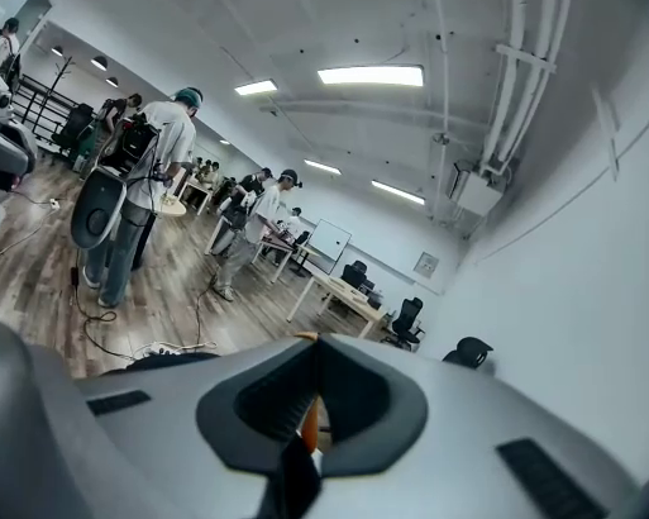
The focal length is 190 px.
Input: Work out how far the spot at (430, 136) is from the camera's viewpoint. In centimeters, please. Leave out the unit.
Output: 239.7
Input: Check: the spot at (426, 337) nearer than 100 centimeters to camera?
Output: no
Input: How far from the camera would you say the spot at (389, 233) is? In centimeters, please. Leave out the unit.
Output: 492.5
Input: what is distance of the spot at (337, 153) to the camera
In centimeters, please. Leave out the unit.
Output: 457.9
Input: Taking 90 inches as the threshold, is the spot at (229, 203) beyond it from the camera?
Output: yes
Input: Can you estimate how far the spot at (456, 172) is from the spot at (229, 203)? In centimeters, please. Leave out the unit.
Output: 363.5
